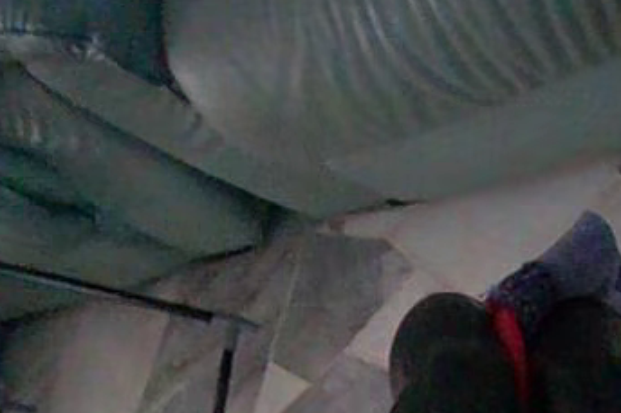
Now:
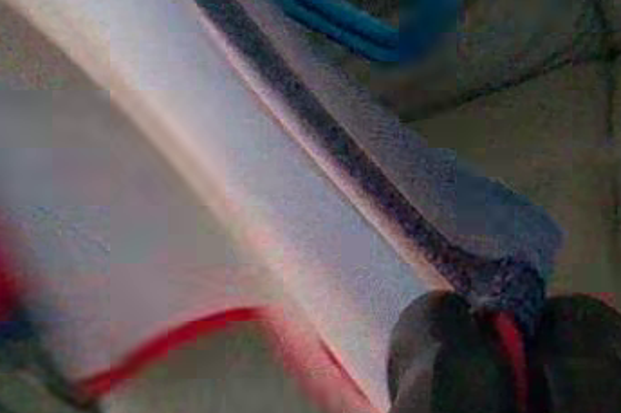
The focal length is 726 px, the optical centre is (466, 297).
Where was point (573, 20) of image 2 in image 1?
out of view
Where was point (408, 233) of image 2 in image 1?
moved
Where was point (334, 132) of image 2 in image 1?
moved
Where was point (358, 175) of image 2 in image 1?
moved
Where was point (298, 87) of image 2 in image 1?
moved
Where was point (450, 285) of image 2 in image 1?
moved
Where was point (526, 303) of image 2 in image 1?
on the gripper
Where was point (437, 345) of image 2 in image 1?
on the gripper
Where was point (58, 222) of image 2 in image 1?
out of view
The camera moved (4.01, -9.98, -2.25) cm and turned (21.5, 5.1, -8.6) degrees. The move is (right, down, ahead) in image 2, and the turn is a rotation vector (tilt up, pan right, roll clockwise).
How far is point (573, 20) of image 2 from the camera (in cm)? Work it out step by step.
In image 1: out of view, so can't triangulate
Estimated depth ≈ 87.5 cm
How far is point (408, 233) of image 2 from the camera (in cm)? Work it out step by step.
In image 1: it moved, so can't triangulate
Estimated depth ≈ 9.8 cm
